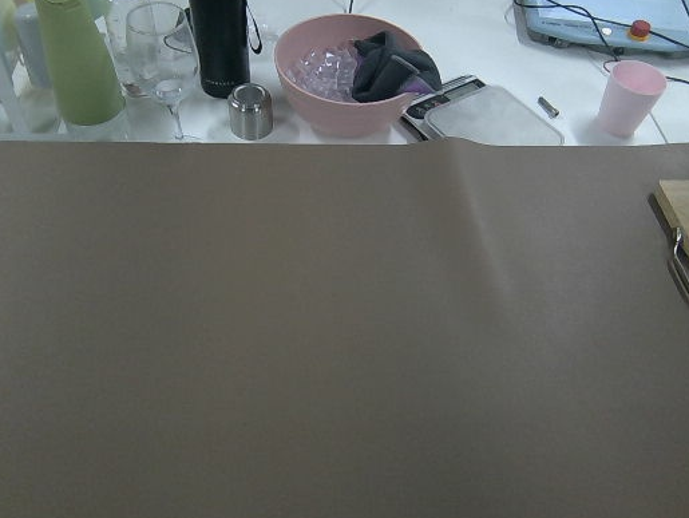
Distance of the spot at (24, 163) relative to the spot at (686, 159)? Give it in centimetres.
Roughly 71.2 centimeters.
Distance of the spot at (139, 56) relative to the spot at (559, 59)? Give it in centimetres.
Roughly 65.9 centimeters.
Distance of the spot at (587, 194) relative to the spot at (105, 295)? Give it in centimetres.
Roughly 48.9 centimeters.
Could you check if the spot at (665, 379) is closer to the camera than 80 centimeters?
Yes
